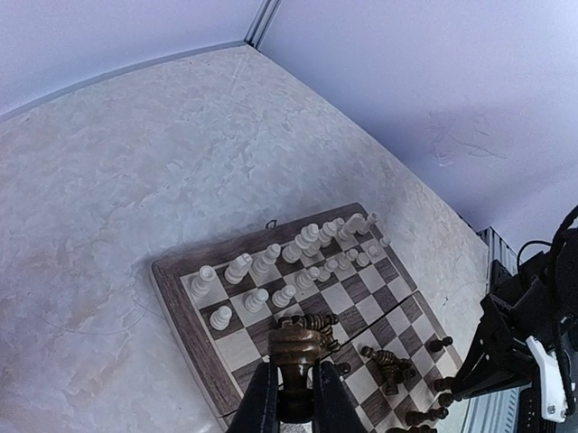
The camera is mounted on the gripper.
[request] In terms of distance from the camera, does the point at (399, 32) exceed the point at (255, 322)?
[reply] yep
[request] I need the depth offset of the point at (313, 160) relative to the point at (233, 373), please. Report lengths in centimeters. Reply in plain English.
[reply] Around 25.7cm deeper.
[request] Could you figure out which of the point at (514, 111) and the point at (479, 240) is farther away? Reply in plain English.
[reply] My answer is the point at (479, 240).
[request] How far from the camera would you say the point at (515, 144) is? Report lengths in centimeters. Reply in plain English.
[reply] Its depth is about 54.4cm.
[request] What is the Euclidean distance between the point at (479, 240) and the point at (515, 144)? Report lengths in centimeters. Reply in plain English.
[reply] Somewhere around 22.1cm.
